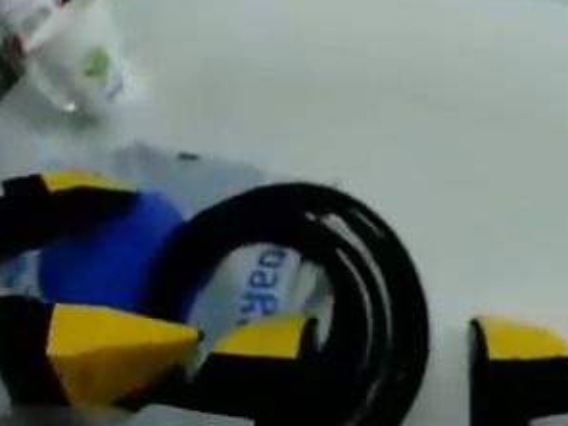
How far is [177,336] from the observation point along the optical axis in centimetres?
11.9

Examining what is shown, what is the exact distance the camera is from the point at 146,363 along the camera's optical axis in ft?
0.38

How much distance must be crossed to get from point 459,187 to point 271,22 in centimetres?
20.8

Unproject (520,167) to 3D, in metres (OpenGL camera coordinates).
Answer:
(0.099, 0.017, -0.151)

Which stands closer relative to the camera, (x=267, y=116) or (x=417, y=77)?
(x=417, y=77)

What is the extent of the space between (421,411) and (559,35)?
0.718 feet

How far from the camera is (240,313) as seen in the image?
143mm

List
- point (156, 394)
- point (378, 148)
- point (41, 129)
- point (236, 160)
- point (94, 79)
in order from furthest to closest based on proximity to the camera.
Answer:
point (41, 129), point (94, 79), point (236, 160), point (378, 148), point (156, 394)

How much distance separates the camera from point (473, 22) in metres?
0.21

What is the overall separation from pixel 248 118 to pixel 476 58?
13.5 cm

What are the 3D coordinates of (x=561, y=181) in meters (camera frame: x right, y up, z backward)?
(0.113, 0.010, -0.140)

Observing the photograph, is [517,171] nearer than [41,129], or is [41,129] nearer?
[517,171]

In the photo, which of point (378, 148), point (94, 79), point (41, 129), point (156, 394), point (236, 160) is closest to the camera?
point (156, 394)

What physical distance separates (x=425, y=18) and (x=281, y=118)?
0.12 m

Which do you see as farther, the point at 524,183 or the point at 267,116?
the point at 267,116

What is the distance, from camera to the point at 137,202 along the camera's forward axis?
201 mm

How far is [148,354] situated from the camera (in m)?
0.11

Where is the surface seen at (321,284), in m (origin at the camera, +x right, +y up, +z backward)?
(0.012, -0.025, -0.140)

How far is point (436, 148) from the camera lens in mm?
173

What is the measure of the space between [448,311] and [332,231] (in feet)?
0.16

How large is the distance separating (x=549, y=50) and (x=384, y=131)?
0.368 feet

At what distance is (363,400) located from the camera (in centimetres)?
11.3

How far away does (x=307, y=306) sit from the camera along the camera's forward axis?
0.14 metres
